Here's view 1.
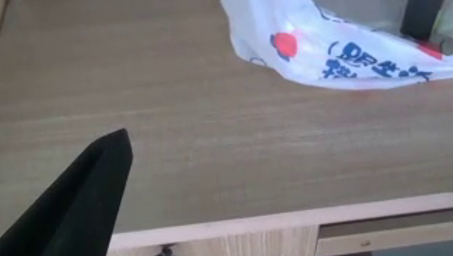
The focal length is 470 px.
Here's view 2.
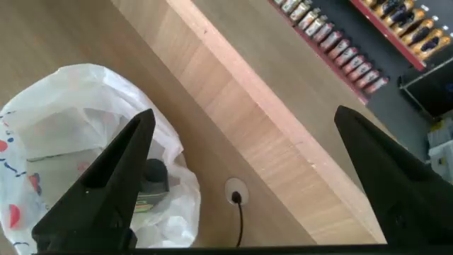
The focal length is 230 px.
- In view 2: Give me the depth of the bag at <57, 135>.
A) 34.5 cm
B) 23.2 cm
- A)
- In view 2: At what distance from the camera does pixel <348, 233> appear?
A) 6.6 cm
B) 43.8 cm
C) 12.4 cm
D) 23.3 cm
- B)
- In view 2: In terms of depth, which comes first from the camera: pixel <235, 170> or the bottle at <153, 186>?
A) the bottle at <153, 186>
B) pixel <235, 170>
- A)
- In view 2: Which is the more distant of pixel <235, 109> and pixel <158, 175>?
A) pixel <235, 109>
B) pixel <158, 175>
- A)
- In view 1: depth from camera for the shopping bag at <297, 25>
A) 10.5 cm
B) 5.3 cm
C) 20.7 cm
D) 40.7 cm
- D)
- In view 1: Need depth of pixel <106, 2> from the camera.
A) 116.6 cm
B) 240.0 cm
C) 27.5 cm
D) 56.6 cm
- D)
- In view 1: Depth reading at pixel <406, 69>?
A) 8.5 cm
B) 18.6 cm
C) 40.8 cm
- C)
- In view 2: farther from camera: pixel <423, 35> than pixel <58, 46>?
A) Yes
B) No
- A)
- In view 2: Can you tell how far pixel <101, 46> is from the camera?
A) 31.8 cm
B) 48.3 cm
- B)
